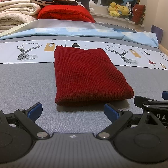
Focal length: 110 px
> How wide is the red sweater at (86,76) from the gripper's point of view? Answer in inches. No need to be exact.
It measures about 9 in.
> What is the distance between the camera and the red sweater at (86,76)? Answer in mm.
Depth: 315 mm.
